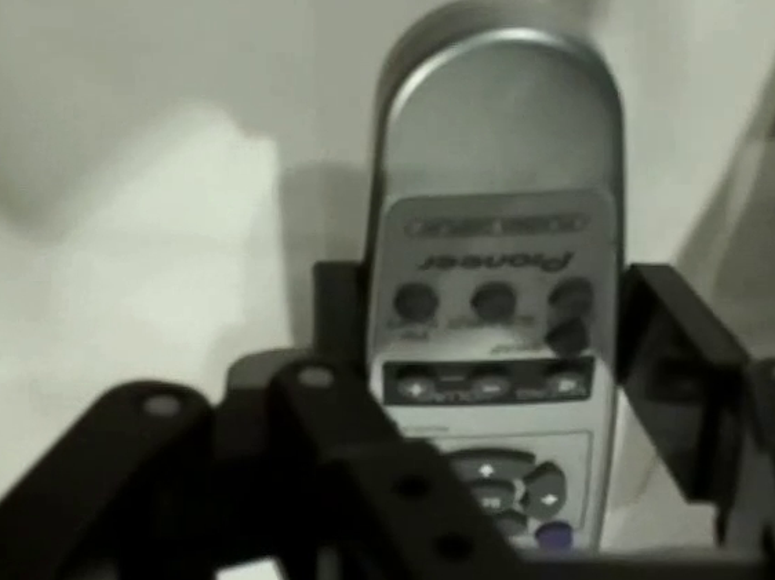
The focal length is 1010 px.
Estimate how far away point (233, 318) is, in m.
0.26
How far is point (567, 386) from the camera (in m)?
0.17
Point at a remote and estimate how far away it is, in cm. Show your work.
Position in the image: (498, 139)
Edges: (367, 265), (619, 278)
Span in pixels = √((619 - 367)² + (278 - 265)²) = 252 px
Real span ≈ 4.0 cm
Distance from the camera = focal length · real span / span in pixels = 1010 · 4.0 / 252 = 16.0 cm
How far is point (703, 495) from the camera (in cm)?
13.7
